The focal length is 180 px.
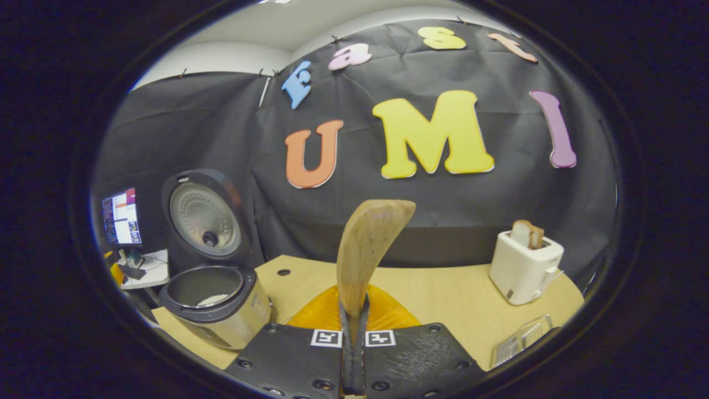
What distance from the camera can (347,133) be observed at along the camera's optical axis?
650 mm

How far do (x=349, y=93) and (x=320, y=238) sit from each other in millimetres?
732

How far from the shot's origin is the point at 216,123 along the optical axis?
0.640m

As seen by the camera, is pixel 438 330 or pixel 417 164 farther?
pixel 417 164

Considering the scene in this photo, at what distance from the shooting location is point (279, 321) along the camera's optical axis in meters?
0.354

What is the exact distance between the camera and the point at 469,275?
0.461 meters

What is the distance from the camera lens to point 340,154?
2.221 feet

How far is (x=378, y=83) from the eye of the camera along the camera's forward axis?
1.762 ft

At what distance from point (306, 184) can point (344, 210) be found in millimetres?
237

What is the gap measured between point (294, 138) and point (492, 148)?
83.2cm

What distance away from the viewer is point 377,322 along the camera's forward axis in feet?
0.277

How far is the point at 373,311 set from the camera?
0.315 feet

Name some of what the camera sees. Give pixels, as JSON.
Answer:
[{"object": "wooden spoon", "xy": [366, 250]}, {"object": "rice cooker", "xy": [215, 302]}, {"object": "toaster", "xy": [523, 266]}]

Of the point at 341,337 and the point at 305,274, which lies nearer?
the point at 341,337

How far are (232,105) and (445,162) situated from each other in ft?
3.639

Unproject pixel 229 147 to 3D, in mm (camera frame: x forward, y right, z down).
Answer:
(769, -674, -429)

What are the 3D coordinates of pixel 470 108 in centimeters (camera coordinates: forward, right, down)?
(39.2, 37.6, -38.8)

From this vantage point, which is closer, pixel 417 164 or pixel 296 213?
pixel 417 164
